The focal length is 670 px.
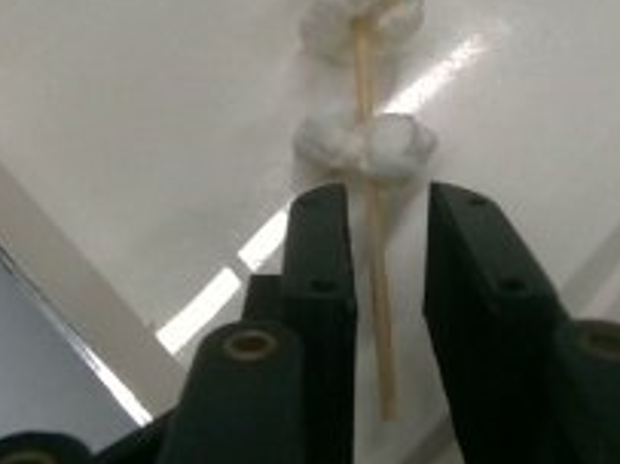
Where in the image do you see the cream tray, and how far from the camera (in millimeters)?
[53, 96], 130 millimeters

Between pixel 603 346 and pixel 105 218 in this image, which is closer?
pixel 603 346

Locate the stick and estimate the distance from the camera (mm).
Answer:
(380, 294), 120 mm

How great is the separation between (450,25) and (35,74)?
3.35 inches

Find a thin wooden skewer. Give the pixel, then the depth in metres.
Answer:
(364, 62), 0.124 metres

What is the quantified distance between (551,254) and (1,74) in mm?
113

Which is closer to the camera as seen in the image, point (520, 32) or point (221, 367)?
point (221, 367)

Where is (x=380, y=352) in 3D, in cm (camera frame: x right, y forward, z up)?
(1.2, 11.8, -2.1)

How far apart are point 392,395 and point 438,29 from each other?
7.5 cm

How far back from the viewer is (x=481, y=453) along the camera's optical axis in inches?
2.87

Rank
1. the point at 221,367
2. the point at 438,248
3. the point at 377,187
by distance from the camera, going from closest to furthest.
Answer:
the point at 221,367
the point at 438,248
the point at 377,187

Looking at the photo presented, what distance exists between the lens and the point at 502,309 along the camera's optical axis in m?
0.069

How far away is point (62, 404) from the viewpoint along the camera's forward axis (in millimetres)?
117

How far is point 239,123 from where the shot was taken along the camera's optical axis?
130 millimetres

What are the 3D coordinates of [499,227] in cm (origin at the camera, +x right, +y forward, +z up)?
(2.4, 8.5, 0.1)

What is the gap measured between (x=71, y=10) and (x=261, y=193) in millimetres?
56

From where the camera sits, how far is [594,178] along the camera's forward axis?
0.129 m

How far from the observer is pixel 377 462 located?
0.114 m

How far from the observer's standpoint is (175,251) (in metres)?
0.123

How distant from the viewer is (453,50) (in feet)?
0.444
